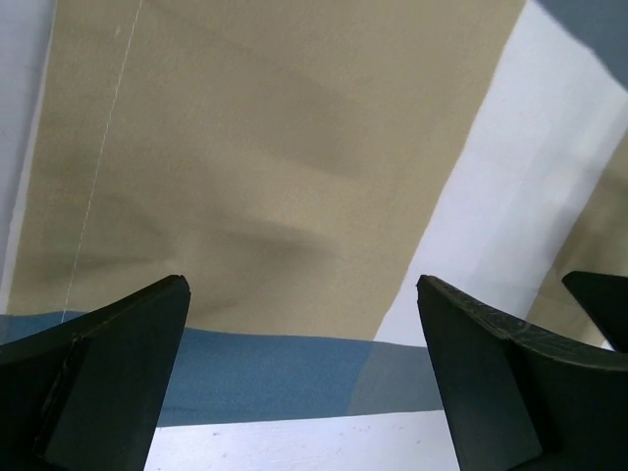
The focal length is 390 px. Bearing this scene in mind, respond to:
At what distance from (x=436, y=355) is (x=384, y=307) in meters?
0.095

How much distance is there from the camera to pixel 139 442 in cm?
11.0

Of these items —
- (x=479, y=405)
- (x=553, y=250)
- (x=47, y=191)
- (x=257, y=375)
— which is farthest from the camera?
(x=553, y=250)

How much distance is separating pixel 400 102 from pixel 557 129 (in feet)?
0.376

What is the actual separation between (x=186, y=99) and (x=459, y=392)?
0.427 ft

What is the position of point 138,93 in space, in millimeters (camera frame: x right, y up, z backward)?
(-60, 50, -129)

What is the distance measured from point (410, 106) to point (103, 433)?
167mm

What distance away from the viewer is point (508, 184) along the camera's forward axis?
0.225 metres

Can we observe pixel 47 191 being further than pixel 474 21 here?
No

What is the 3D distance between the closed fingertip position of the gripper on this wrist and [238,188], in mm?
47

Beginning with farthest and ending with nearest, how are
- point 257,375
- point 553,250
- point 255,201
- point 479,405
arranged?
point 553,250 → point 257,375 → point 255,201 → point 479,405

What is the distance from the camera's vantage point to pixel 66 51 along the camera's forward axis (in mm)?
117

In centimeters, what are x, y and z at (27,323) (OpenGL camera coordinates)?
(-11.0, -3.1, -14.5)

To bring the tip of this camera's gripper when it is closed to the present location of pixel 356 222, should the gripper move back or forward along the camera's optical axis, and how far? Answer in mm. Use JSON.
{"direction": "forward", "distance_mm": 41}

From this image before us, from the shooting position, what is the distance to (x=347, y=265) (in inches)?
7.85

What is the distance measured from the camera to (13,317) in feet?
0.466

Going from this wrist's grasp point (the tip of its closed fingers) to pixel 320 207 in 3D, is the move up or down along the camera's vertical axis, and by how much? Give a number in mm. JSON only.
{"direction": "up", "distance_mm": 32}

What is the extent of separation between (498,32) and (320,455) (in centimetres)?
27.4

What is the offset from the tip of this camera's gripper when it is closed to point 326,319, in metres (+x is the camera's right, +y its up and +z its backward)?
(0.011, -0.026, -0.058)

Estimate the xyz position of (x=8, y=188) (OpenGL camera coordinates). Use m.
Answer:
(-0.102, 0.017, -0.126)

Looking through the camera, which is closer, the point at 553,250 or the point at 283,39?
the point at 283,39

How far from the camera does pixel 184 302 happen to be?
0.480 ft

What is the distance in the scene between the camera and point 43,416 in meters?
0.072

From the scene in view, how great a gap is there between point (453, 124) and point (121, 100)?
149 mm

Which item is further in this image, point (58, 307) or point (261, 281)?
point (261, 281)

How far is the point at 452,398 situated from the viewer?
11.3cm

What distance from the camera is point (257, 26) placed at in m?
0.136
